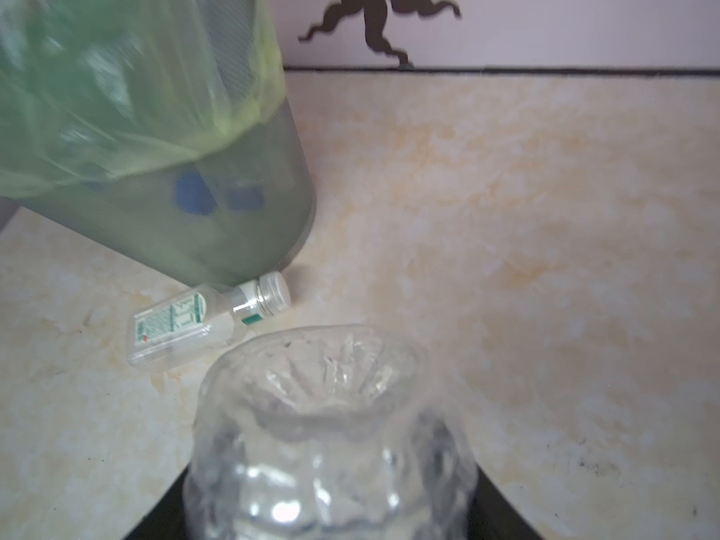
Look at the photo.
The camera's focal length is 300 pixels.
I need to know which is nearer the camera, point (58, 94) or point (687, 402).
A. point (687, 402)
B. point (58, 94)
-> B
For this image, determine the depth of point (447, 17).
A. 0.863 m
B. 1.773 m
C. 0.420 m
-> C
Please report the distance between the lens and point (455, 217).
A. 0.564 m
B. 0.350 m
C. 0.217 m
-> B
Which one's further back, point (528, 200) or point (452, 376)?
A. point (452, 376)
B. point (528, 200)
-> B
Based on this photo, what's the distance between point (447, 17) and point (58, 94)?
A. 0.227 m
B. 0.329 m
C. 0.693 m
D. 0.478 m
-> D
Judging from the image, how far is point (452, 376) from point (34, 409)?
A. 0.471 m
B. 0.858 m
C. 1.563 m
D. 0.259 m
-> A
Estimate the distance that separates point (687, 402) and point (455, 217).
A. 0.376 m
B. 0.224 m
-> B
